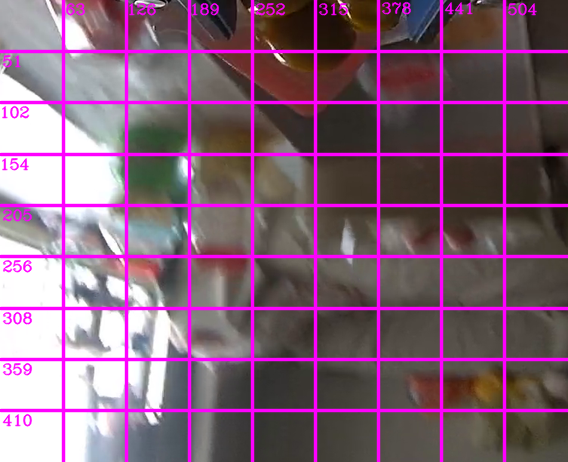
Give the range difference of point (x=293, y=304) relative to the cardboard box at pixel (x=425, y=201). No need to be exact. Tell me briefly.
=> It's 1.4 metres farther away.
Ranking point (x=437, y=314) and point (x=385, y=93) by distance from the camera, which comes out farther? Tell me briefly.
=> Looks like point (x=437, y=314).
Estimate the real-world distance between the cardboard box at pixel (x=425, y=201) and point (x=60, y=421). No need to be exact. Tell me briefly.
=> That's roughly 3.3 metres.
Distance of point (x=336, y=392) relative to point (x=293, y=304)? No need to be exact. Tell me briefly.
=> Estimated: 0.7 metres.
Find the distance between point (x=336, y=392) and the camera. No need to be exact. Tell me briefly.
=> Around 2.4 metres.
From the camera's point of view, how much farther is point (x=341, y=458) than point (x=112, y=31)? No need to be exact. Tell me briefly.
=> It's 1.9 metres farther away.
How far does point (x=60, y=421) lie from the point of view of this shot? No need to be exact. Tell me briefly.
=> Around 3.2 metres.
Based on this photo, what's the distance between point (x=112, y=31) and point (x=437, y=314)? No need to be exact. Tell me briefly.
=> Somewhere around 1.9 metres.
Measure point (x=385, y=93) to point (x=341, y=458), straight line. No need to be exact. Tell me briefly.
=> I'd say 2.2 metres.
